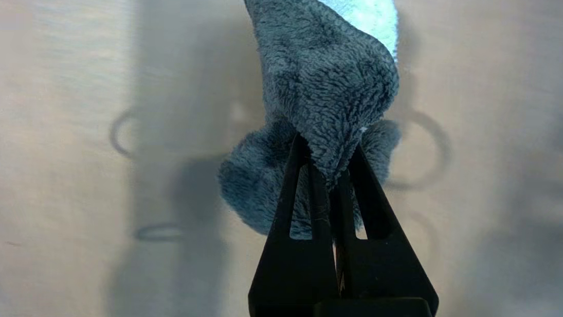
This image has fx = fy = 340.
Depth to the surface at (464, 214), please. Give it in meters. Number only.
0.333
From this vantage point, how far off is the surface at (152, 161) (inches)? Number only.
12.5
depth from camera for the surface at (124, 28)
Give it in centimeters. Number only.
27.0
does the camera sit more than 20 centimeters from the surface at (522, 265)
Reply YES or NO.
YES
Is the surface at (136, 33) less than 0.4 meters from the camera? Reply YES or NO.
YES
